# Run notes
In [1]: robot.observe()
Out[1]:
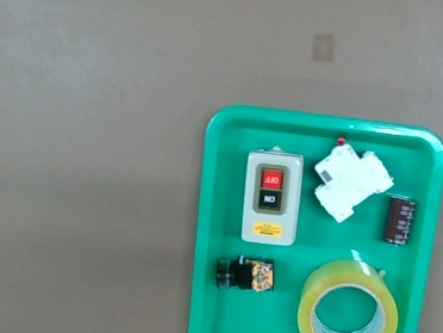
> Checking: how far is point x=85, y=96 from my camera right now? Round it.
22 inches or so.
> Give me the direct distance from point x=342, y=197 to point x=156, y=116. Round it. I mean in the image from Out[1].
It's about 9 inches.
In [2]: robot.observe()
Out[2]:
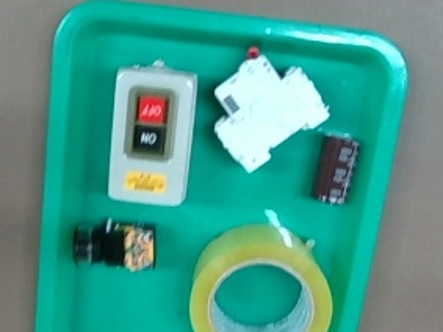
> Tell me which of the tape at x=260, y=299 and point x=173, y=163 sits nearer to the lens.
Looks like point x=173, y=163.
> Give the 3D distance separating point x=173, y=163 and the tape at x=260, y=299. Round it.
Straight line: 6 inches.
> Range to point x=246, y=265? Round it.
About 18 inches.
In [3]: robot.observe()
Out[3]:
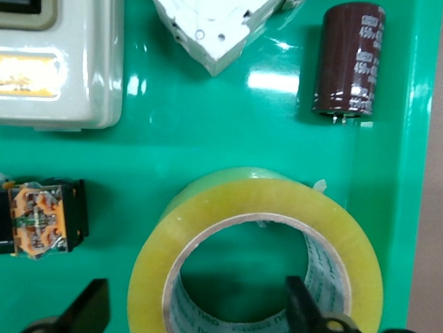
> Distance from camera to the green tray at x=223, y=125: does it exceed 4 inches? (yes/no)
yes
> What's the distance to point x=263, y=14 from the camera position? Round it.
Roughly 6 inches.
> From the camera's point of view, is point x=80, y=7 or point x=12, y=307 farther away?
It would be point x=12, y=307.
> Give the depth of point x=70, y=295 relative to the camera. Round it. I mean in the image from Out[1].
23 inches or so.
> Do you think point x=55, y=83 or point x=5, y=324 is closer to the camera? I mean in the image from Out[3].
Point x=55, y=83, it seems.
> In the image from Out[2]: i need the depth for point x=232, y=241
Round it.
19 inches or so.
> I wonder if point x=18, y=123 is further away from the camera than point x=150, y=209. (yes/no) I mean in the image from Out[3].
no
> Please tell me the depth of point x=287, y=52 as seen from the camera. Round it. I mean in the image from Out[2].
About 19 inches.
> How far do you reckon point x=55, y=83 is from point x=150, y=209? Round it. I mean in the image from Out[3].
That's roughly 3 inches.
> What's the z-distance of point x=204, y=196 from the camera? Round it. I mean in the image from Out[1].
Close to 21 inches.
